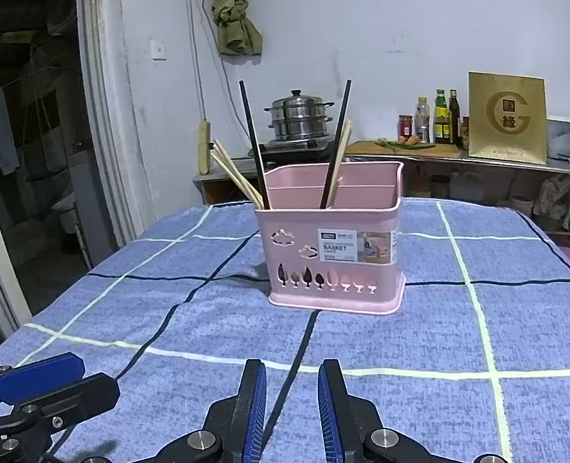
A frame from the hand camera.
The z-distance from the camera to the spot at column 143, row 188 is 1.32 m.
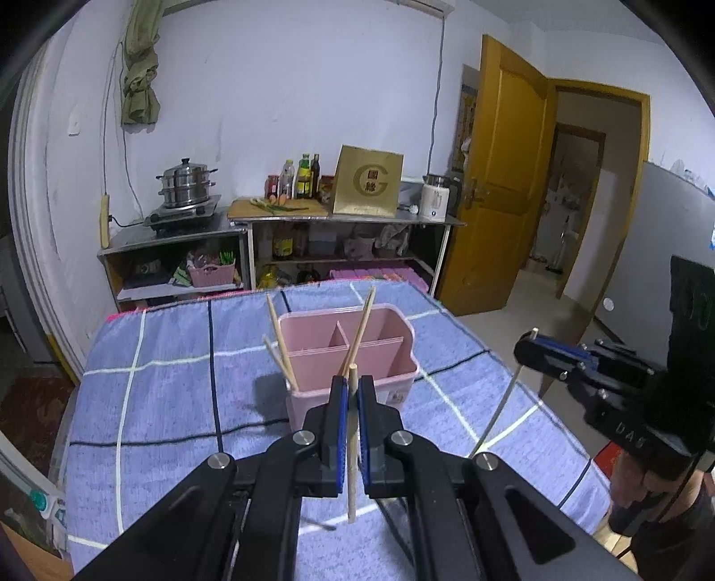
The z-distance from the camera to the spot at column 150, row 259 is 1.06 m.
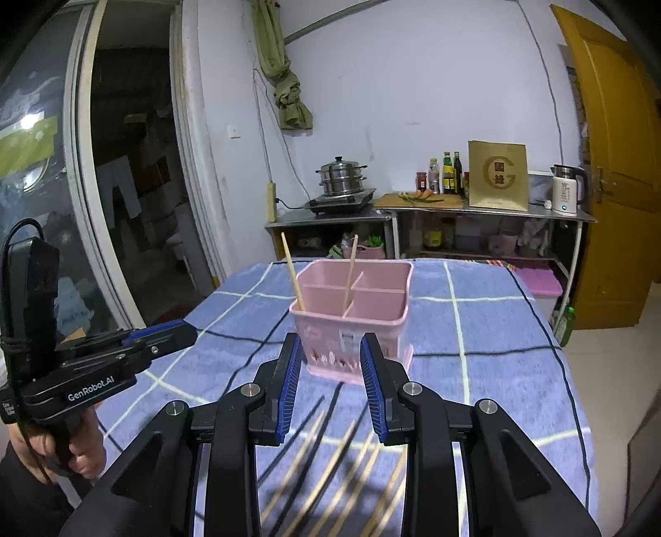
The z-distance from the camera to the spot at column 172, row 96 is 0.96 m.
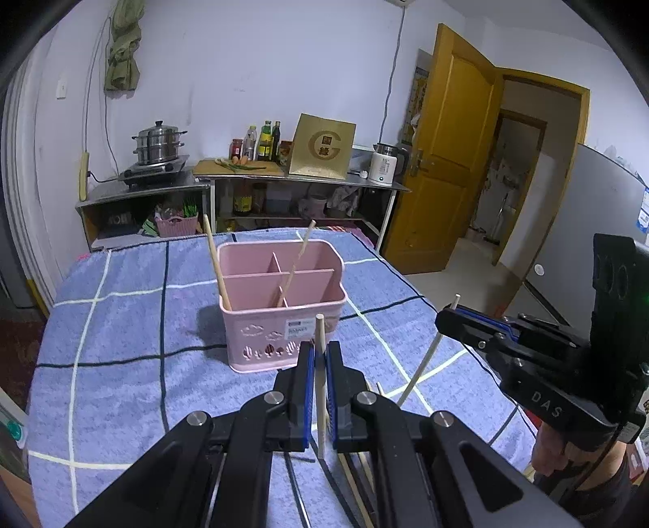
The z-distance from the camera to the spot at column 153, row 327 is 0.32 m.
